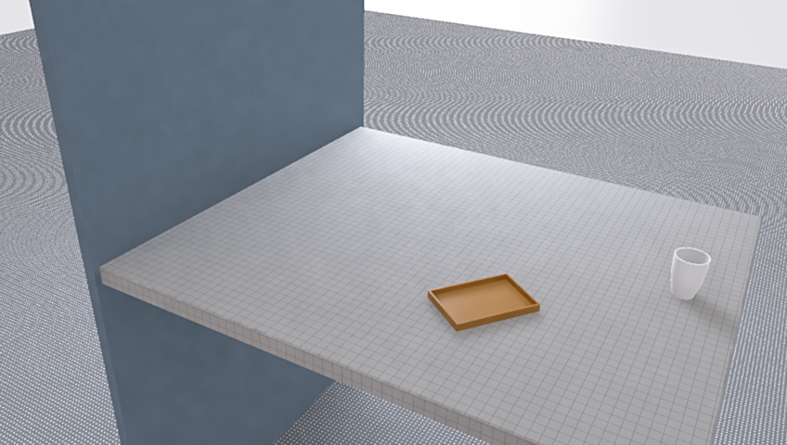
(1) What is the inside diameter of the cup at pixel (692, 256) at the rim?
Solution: ~4.4 centimetres.
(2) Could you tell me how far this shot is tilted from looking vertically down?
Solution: ~62°.
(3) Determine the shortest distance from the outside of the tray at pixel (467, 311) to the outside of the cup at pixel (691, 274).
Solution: ~19.7 centimetres.
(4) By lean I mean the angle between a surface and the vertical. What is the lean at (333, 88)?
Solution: ~0°.
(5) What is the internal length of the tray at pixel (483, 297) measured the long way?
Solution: ~12.0 centimetres.
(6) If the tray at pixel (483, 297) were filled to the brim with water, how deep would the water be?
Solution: ~0.9 centimetres.
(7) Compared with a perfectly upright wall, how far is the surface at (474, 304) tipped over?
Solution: ~90°.
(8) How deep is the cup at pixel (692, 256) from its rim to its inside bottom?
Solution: ~6.0 centimetres.
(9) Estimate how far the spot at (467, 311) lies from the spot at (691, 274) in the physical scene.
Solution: ~30.9 centimetres.
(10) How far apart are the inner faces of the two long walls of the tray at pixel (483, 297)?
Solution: ~8.0 centimetres.
